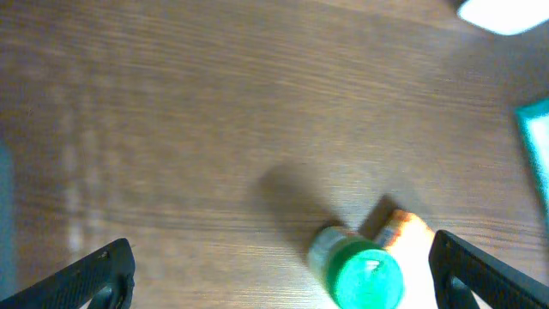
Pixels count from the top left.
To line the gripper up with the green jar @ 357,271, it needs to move 70mm right.
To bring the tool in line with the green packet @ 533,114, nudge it right.
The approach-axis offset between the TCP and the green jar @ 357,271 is 97mm.
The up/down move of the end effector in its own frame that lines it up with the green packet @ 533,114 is 40mm down.
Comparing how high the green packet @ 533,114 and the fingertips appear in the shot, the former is higher.
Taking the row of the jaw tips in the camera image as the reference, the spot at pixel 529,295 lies below it.
